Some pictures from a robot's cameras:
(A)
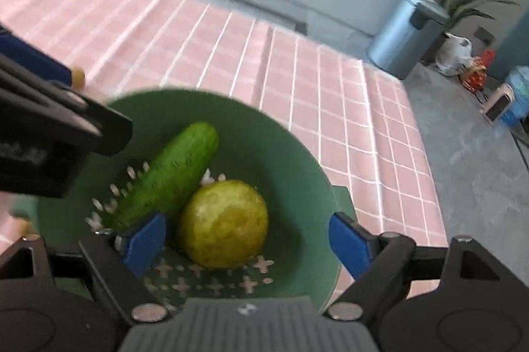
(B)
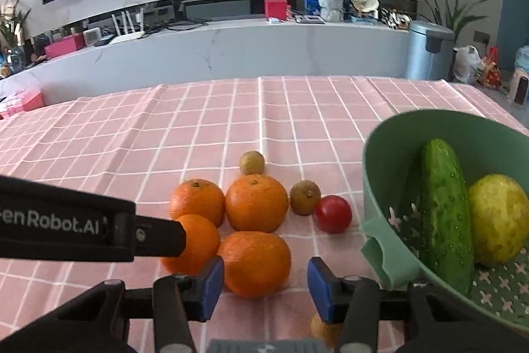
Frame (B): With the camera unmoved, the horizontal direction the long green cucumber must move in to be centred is left.
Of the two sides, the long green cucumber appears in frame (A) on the left.
